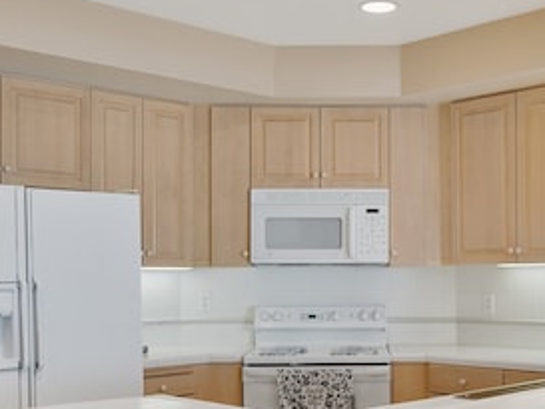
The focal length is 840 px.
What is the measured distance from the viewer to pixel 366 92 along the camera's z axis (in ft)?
15.0

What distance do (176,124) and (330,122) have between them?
84cm

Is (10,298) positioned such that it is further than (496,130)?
No

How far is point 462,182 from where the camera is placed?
4.63 m

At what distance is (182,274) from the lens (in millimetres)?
5041

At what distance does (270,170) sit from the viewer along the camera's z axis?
4.74 m

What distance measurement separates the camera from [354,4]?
383cm

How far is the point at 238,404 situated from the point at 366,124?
1684 millimetres

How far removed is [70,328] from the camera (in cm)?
367

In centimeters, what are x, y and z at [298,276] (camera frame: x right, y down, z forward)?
(16, 43, 507)

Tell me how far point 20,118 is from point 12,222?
62cm

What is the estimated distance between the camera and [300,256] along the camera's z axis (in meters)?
4.69

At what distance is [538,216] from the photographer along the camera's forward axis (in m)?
4.24

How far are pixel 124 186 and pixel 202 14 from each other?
0.94 meters

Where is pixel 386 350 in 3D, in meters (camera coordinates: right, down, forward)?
(0.63, 0.81, 4.60)

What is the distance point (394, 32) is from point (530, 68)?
72cm

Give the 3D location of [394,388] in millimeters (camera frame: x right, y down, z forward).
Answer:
(645, 975, 4383)

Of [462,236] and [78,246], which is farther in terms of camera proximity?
[462,236]

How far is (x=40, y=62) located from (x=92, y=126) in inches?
17.9

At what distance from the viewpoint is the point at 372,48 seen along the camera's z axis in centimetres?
455
